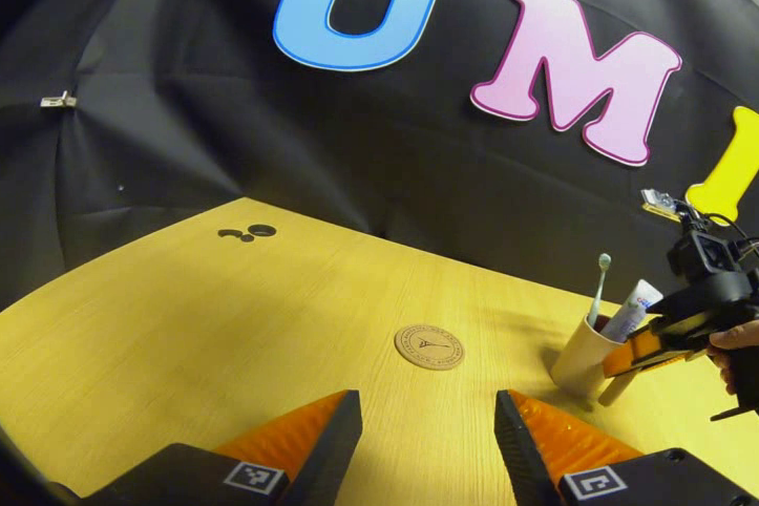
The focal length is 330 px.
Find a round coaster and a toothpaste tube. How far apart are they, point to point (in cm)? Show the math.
Round coaster: at (428, 345), depth ≈ 40.0 cm
Toothpaste tube: at (642, 298), depth ≈ 35.4 cm
Difference in the image plane ≈ 27.5 cm
Depth difference = 40.0 - 35.4 = 4.6 cm
Straight-line distance = √(difference in the image plane² + depth difference²) = √(27.5² + 4.6²) = 27.9 cm
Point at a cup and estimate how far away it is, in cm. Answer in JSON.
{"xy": [577, 369], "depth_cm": 36.7}
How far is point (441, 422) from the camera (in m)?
0.281
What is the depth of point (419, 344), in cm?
39.4
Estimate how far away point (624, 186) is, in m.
0.565
